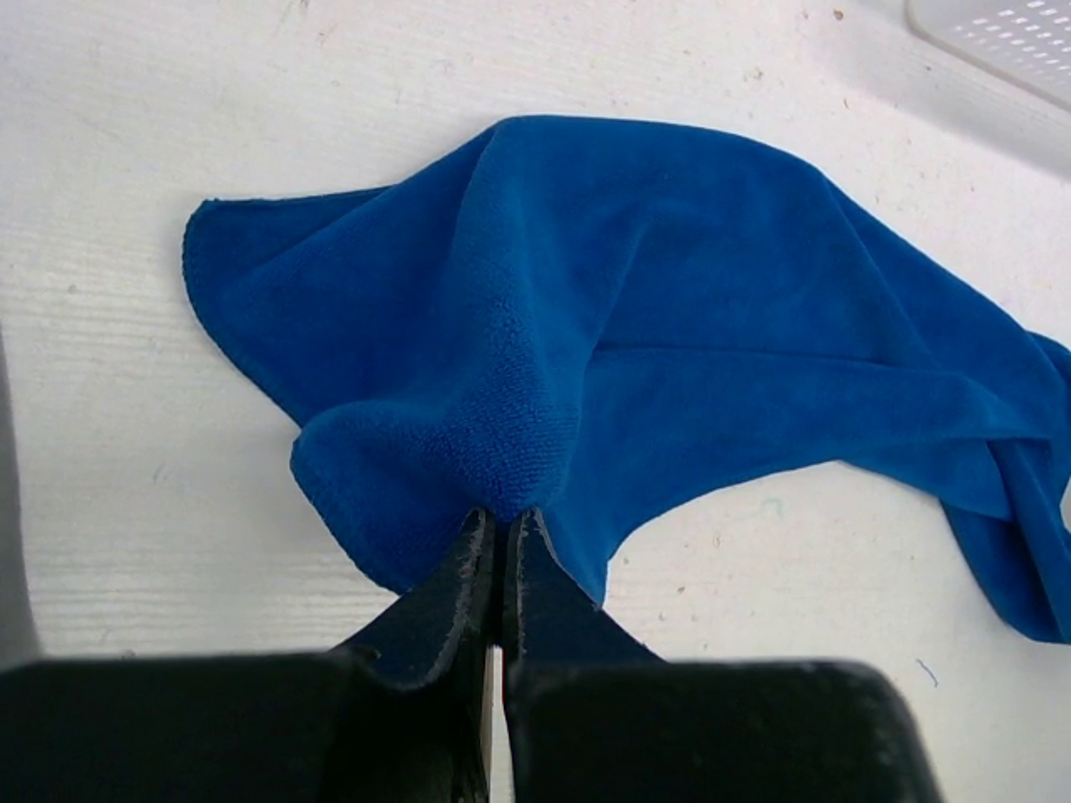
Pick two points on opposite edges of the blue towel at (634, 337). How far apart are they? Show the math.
Actual span: about 18.3 cm
Endpoints: (619, 542), (651, 123)
Span in the image = sqrt((651 - 619)^2 + (542 - 123)^2) = 420 px
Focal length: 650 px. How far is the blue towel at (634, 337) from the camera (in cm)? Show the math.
Depth = focal length * actual span / span in the image = 650 * 18.3 / 420 = 28.3 cm
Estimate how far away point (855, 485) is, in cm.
34.6
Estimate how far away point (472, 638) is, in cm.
7.9
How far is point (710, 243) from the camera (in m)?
0.300
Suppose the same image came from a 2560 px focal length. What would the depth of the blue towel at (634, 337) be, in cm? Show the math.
Depth = focal length * actual span / span in the image = 2560 * 18.3 / 420 = 111.5 cm
